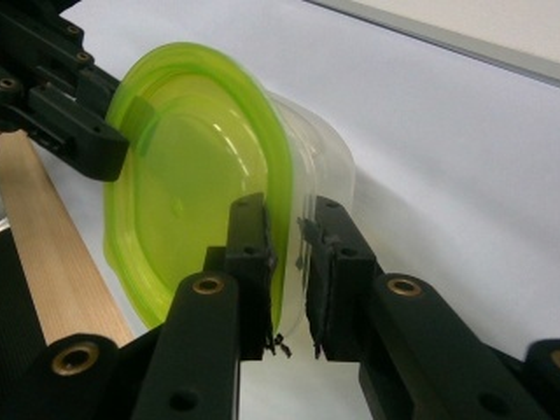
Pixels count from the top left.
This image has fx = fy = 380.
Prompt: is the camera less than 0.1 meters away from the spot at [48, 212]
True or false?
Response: false

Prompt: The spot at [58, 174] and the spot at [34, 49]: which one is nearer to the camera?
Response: the spot at [34, 49]

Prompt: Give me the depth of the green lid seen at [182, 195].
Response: 0.139 meters

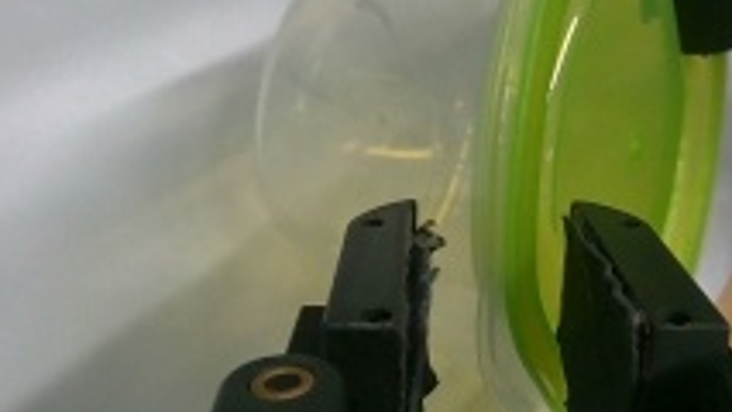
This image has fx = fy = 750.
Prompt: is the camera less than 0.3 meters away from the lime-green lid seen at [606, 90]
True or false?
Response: true

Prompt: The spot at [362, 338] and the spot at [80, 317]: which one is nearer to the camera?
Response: the spot at [362, 338]

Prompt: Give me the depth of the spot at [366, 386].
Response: 0.074 meters

